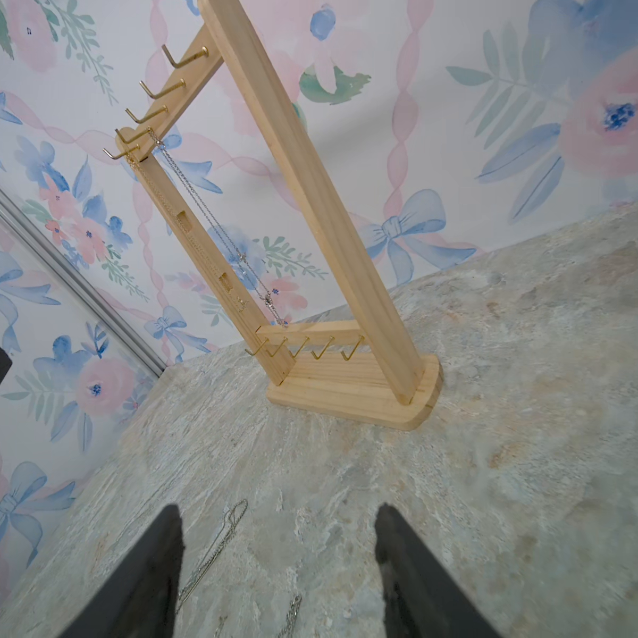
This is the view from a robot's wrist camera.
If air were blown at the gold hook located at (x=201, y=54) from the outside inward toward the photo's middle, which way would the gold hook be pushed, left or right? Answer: right
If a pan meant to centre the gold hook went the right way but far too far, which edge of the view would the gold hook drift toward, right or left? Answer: right
